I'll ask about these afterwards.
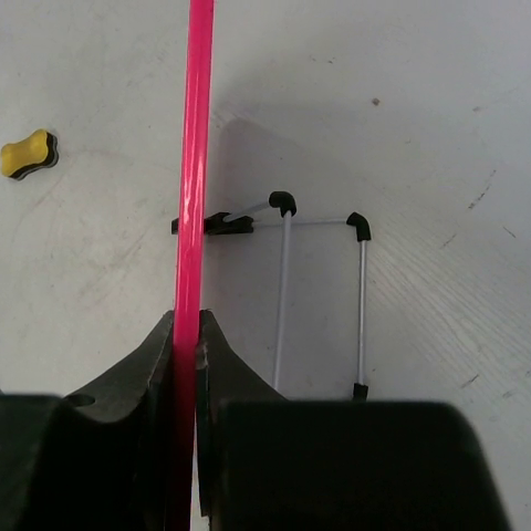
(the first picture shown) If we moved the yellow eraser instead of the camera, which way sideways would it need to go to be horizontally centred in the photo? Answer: right
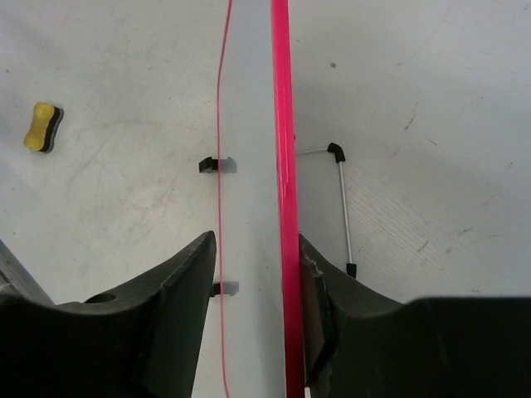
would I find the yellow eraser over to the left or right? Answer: left
